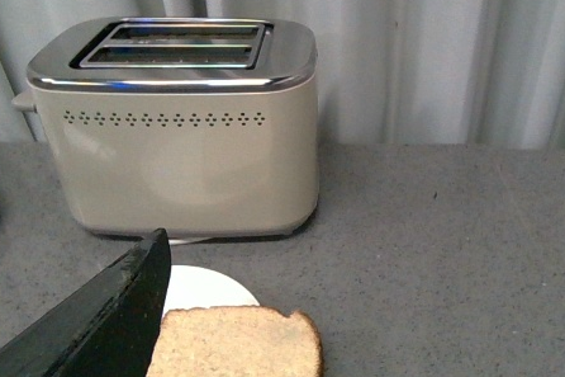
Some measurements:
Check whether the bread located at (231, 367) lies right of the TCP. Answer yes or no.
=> no
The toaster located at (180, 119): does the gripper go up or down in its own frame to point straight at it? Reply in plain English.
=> In the gripper's frame, pointing straight at the toaster located at (180, 119) requires the gripper to move down.
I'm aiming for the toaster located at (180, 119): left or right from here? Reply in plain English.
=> Relative to my fingers, the toaster located at (180, 119) is on my left.
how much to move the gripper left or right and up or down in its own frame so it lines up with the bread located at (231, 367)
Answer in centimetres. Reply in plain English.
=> Aligning the claw with the bread located at (231, 367) in the tool frame takes 7.7 centimetres to the left and 25.9 centimetres down.
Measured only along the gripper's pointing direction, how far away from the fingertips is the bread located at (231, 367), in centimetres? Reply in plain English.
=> Ignoring sideways offset, the bread located at (231, 367) is ahead of the fingertips along the tool axis by 15.1 centimetres.
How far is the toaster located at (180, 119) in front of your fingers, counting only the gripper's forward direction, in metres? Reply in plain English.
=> The along-axis distance from the fingertips to the toaster located at (180, 119) works out to 0.291 metres.
